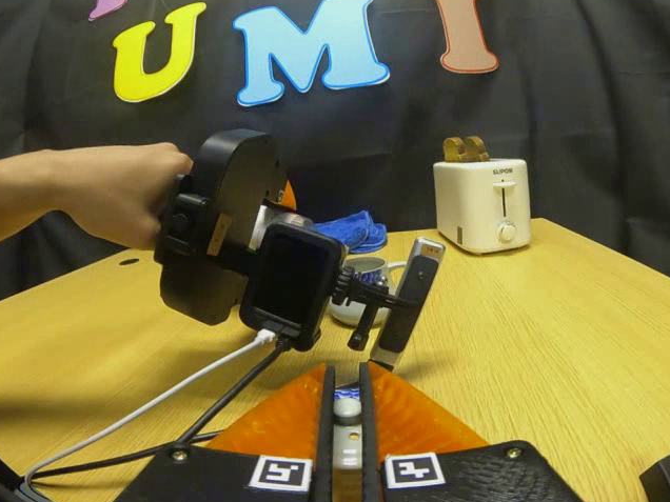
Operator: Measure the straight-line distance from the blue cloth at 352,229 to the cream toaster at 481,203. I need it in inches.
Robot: 10.5
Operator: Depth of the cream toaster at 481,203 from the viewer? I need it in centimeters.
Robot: 48.3
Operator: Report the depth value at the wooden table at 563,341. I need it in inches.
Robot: 9.4
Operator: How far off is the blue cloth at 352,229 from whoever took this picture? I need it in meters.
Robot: 0.662
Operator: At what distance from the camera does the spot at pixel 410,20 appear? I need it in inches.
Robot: 23.3
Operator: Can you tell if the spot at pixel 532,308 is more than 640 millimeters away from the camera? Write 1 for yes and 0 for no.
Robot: 0
